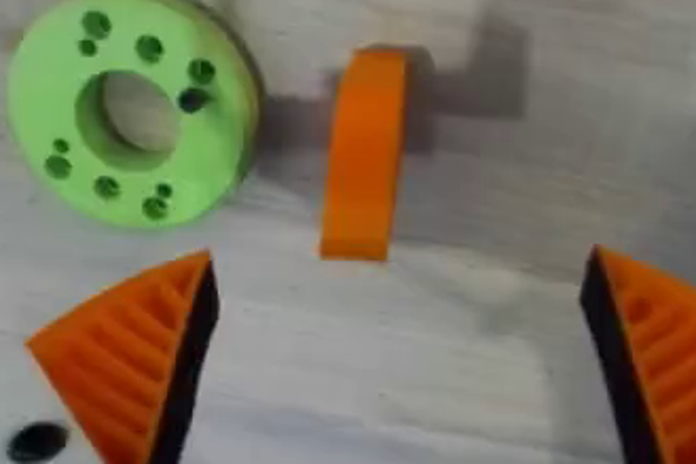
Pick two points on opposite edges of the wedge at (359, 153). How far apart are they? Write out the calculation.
Physical size: about 2.1 cm
Edges: (329, 151), (401, 157)
Apparent size = sqrt((401 - 329)^2 + (157 - 151)^2) = 72 px
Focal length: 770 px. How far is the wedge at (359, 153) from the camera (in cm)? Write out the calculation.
Depth = focal length * physical size / apparent size = 770 * 2.1 / 72 = 22.5 cm
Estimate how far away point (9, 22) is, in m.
0.286
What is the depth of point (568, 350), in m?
0.333
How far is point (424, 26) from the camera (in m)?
0.278
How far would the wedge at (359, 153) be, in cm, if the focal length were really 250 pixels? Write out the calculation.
Depth = focal length * physical size / apparent size = 250 * 2.1 / 72 = 7.3 cm
